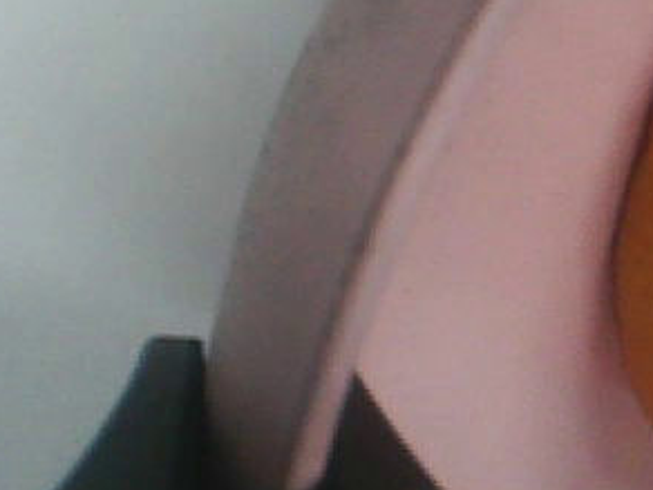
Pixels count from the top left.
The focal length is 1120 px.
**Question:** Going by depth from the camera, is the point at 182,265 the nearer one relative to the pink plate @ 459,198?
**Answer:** No.

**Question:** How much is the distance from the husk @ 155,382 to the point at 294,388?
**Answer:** Not in view.

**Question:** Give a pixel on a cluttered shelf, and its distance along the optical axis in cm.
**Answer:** No cluttered shelf visible.

